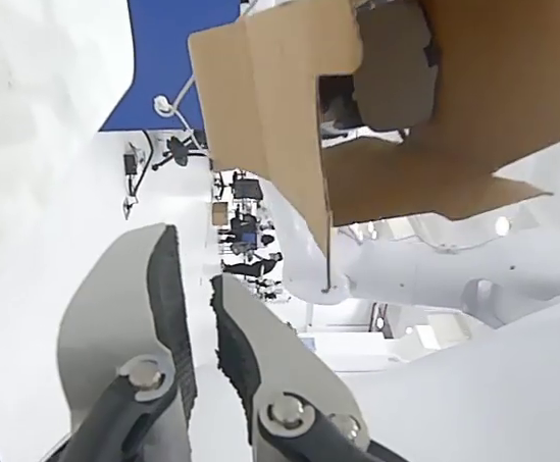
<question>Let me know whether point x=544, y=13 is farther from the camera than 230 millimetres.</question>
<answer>No</answer>
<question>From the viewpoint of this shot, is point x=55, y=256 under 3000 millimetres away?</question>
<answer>Yes</answer>
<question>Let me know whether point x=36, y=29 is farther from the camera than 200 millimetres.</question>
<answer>Yes</answer>
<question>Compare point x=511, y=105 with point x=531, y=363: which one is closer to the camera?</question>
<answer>Point x=511, y=105</answer>
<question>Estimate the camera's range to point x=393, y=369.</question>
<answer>474 millimetres</answer>
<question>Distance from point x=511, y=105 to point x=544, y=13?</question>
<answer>35 millimetres</answer>
